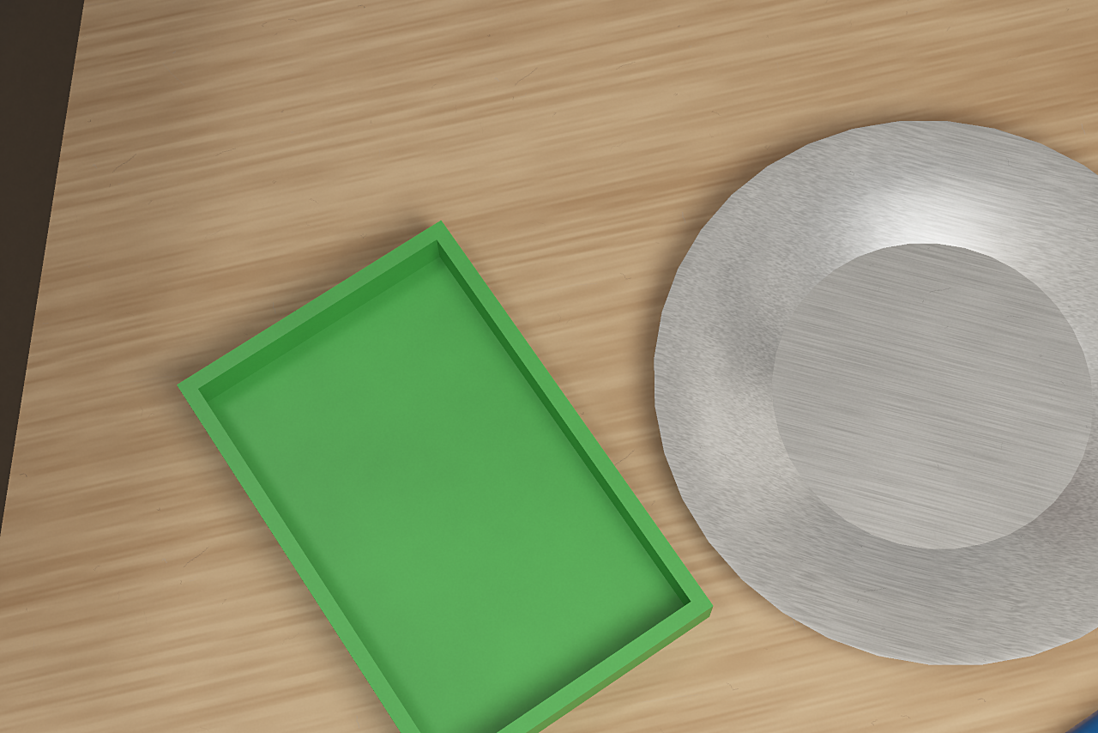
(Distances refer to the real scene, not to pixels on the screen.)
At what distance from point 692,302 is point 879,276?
75 mm

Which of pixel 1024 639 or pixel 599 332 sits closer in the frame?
pixel 1024 639

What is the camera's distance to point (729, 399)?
74.7 cm

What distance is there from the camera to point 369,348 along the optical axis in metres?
0.76

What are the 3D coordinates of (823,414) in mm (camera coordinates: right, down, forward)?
(102, 18, 751)

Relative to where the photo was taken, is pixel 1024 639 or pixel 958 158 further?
pixel 958 158

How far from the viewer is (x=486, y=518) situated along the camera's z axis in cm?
74.1

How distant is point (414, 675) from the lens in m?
0.72

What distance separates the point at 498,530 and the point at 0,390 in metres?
0.19

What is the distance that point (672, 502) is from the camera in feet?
2.45

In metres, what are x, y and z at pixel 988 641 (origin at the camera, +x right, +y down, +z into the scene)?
(0.155, 0.097, 0.712)

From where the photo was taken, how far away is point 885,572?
2.387 ft

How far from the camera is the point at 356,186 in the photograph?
30.92 inches

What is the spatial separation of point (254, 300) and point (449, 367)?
0.08m

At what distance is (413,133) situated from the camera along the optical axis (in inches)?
31.18

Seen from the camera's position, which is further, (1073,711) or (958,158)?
(958,158)

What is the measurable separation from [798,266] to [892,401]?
0.06 meters

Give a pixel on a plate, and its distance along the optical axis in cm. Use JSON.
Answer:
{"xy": [897, 390], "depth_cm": 75.4}
